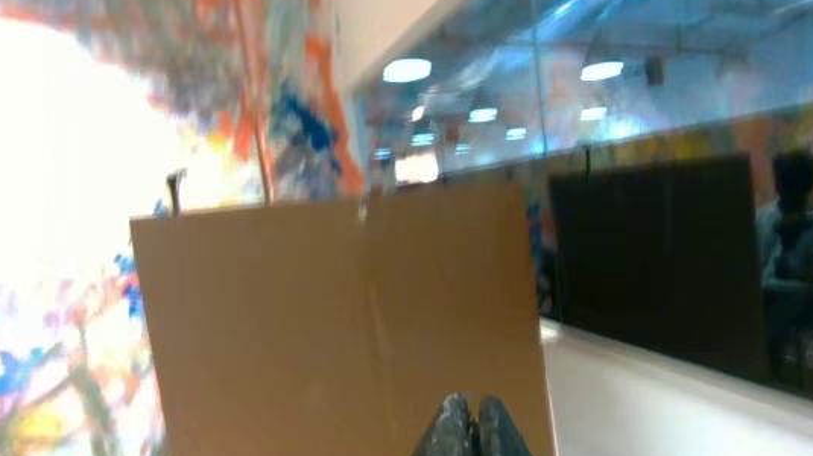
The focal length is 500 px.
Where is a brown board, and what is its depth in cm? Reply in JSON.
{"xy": [344, 344], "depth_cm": 100.2}
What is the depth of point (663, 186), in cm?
108.9
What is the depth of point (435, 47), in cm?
161.8
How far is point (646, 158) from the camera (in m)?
1.127
